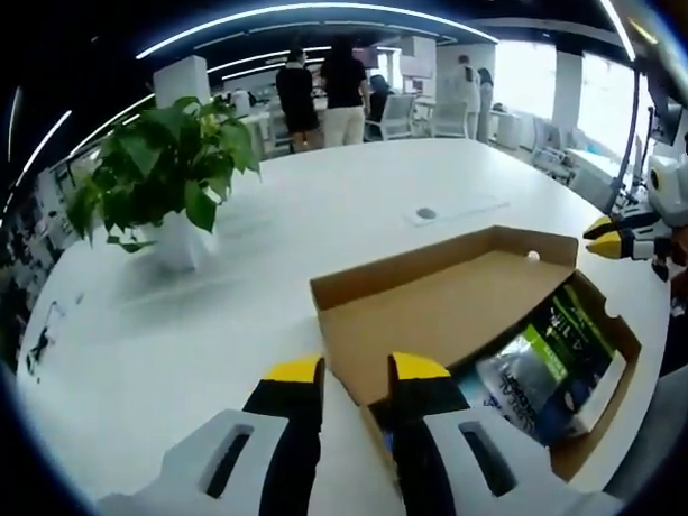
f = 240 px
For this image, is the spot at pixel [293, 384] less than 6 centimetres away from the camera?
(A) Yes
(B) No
(B)
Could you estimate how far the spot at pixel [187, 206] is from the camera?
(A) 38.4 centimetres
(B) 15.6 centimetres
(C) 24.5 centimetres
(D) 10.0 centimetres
(C)
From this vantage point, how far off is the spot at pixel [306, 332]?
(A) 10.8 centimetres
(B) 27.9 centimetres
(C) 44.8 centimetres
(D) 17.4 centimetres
(B)
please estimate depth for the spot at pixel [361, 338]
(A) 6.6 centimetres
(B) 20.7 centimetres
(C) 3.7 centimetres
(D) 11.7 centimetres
(B)
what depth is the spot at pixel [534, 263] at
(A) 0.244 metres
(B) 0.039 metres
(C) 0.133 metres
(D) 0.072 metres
(A)
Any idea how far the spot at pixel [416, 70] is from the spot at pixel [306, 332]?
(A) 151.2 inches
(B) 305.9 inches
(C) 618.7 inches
(A)
